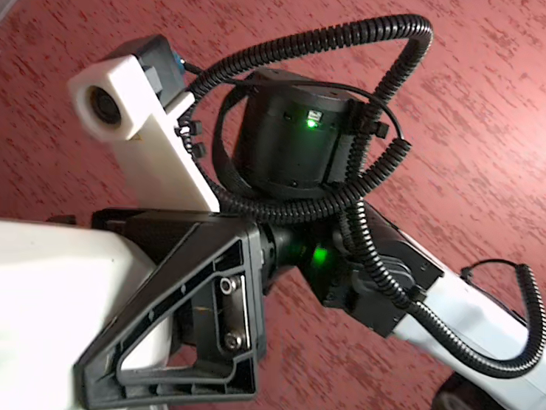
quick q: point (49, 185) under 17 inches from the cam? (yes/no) No.
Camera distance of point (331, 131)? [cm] About 29.4 centimetres.
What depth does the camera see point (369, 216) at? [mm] About 347 millimetres.
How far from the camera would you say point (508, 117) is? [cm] About 78.2 centimetres.
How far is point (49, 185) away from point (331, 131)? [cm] About 64.0 centimetres.
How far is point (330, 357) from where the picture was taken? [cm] About 82.3 centimetres.
